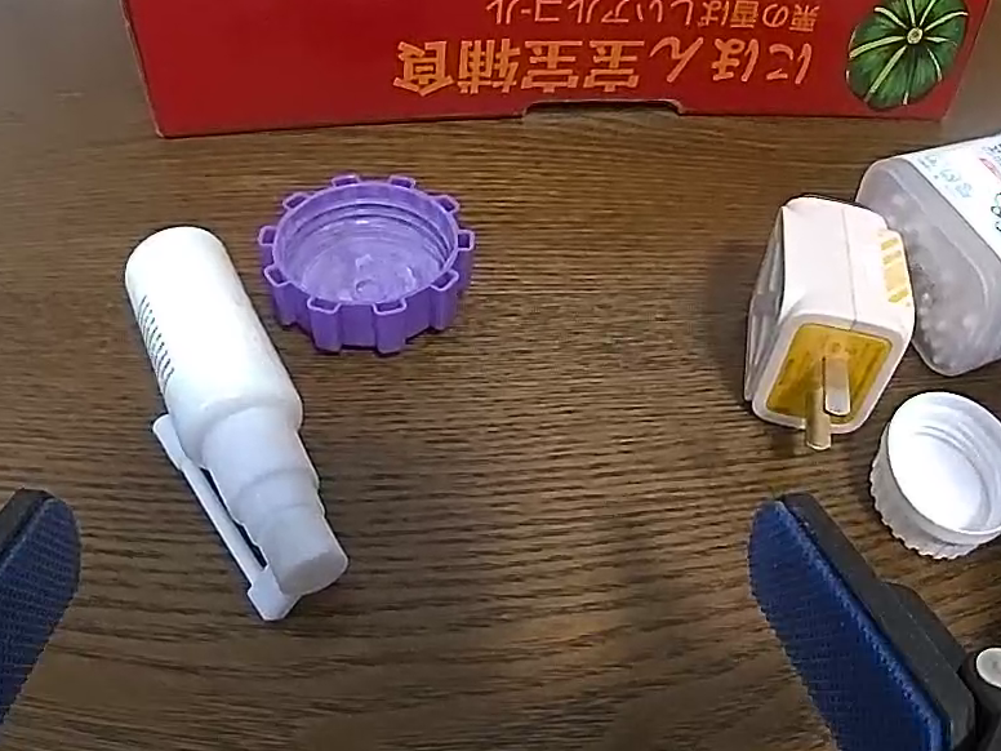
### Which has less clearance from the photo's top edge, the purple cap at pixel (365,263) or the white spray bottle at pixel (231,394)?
The purple cap.

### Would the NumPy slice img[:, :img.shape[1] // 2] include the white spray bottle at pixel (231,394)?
Yes.

